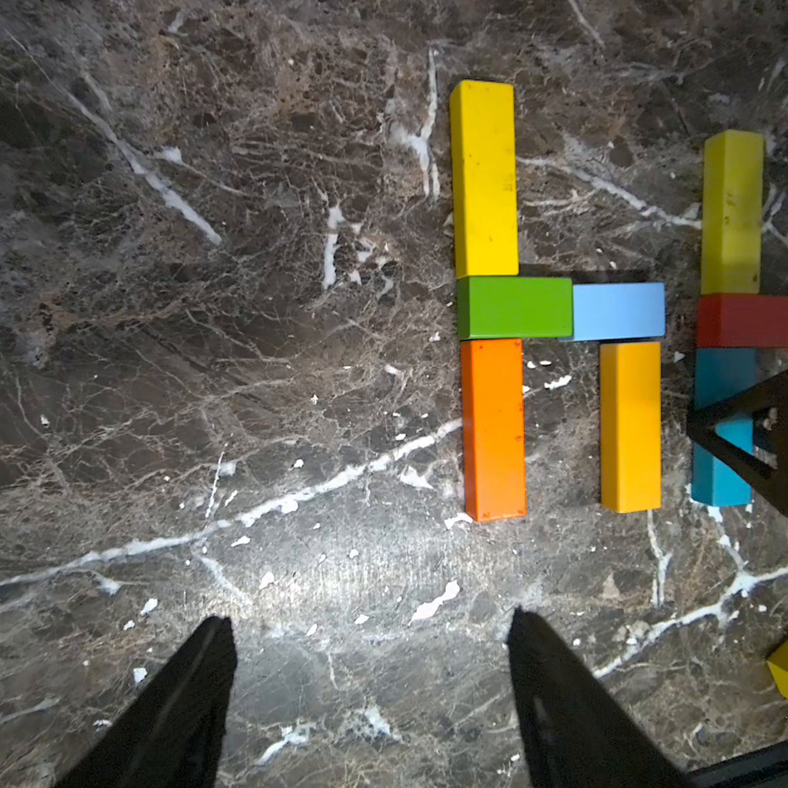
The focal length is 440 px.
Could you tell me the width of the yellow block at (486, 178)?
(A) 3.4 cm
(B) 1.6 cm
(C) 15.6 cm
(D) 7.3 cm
A
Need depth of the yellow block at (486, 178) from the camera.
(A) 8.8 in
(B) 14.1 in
A
